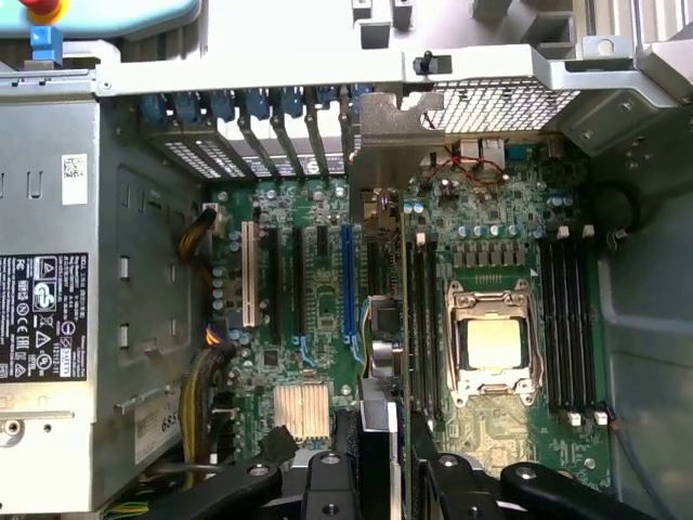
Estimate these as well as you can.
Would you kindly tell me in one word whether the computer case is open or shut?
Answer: Open
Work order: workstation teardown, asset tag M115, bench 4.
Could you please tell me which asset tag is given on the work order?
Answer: M115
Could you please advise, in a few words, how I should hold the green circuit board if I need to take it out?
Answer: By its edges, while grounded
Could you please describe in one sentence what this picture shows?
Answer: It shows the inside of a desktop computer or workstation seen from above, with a green circuit board, a processor, memory slots, cables and a metal power supply, and black gripper parts at the bottom edge.
Is the distance from the camera to the processor socket at 493,345 smaller than the distance from the camera to point 669,414?
Answer: No
